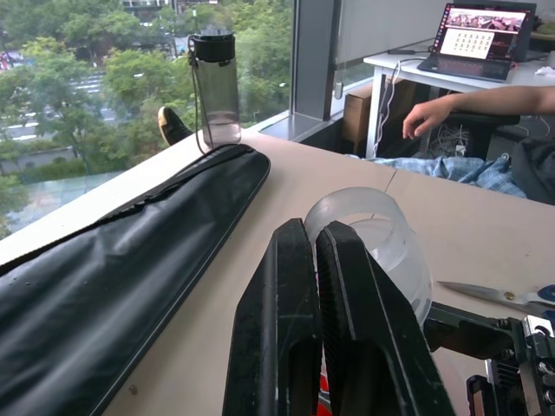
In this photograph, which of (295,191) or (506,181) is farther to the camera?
(506,181)

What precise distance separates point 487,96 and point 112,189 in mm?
878

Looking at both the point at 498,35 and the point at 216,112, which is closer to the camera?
the point at 216,112

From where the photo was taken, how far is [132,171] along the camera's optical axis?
505mm

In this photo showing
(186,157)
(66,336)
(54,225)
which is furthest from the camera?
(186,157)

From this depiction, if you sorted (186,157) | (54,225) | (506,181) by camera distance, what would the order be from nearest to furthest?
(54,225)
(186,157)
(506,181)

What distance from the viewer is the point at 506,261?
360 mm

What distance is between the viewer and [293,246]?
0.254 ft

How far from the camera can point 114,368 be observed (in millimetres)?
248

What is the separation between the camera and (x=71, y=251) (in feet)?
1.025

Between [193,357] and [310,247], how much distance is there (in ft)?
0.776

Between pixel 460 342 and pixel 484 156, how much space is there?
95.1 centimetres

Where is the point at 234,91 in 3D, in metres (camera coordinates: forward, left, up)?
(0.557, 0.074, 0.195)

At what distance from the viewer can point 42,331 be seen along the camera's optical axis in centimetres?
25.9

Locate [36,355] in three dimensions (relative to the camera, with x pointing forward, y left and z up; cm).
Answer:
(24.6, 17.6, -10.5)

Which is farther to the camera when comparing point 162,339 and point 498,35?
point 498,35

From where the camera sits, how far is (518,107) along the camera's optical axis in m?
0.839

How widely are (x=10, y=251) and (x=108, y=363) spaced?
0.664 ft

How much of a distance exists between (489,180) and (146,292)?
31.91 inches

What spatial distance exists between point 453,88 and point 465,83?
3.4 cm

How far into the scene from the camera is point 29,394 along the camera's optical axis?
22.6cm

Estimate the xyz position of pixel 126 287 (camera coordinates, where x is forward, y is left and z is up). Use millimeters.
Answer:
(296, 133, -66)

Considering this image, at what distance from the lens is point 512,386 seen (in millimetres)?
148
